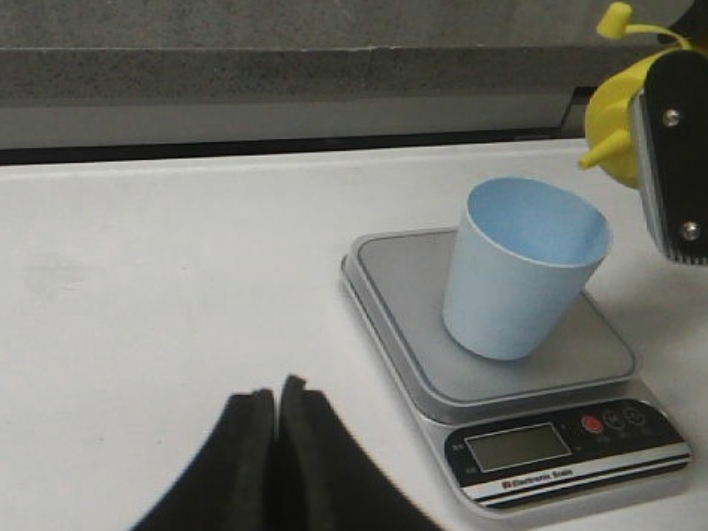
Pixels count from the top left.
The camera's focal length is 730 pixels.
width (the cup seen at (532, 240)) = 6 cm
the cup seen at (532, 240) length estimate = 10 cm
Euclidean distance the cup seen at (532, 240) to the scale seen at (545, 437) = 11 cm
